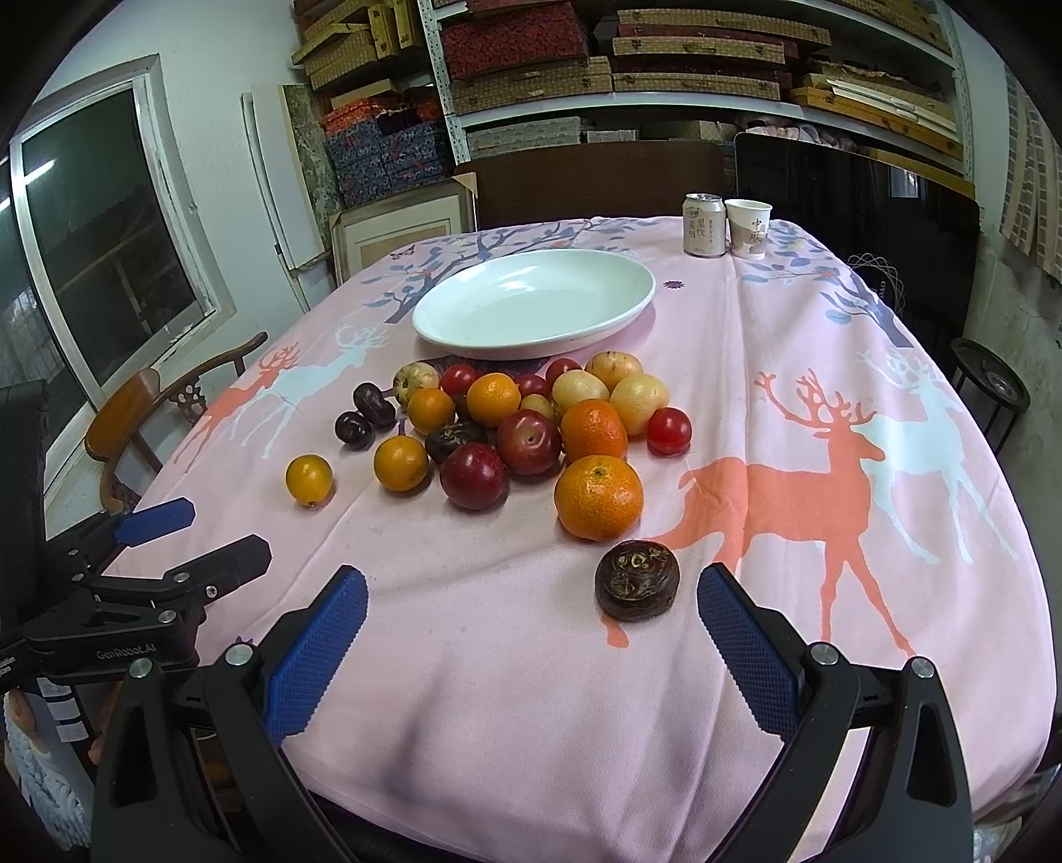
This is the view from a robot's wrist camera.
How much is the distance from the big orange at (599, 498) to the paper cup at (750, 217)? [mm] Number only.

507

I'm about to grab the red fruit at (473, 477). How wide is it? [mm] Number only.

38

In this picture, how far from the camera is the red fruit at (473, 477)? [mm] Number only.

231

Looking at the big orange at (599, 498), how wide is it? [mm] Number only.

46

